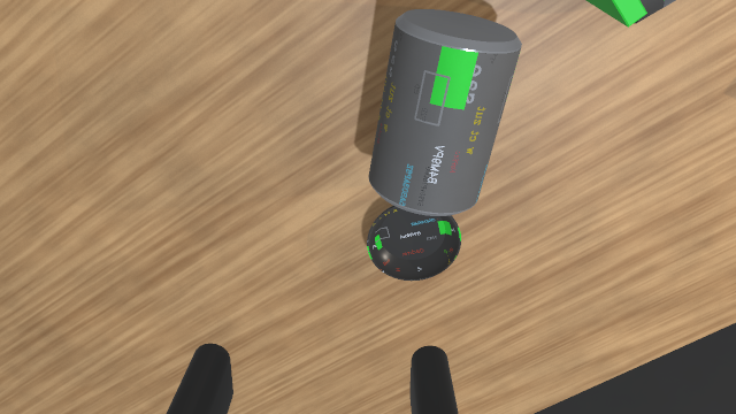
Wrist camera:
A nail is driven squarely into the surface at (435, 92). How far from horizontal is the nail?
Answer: around 71 degrees
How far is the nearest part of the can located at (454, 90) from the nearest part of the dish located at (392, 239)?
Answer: around 21 mm
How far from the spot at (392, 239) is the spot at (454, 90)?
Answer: around 163 mm
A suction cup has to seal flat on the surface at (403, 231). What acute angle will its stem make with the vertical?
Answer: around 0 degrees
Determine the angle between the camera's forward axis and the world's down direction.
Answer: around 31 degrees
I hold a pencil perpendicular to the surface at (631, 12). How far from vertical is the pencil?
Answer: around 0 degrees
